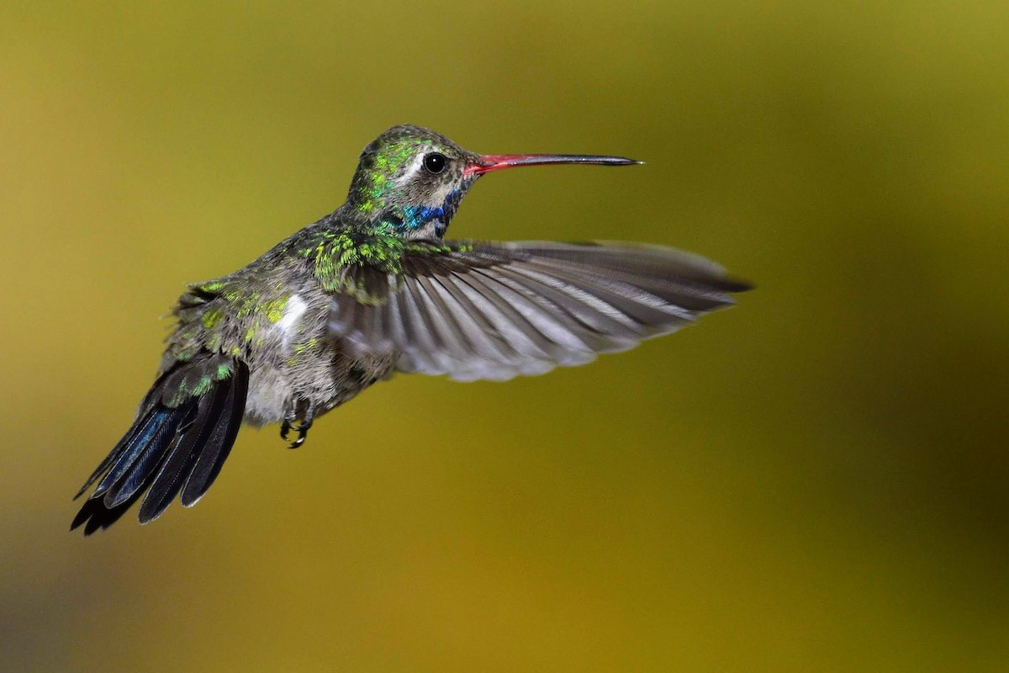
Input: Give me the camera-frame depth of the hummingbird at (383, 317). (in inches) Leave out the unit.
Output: 6.6
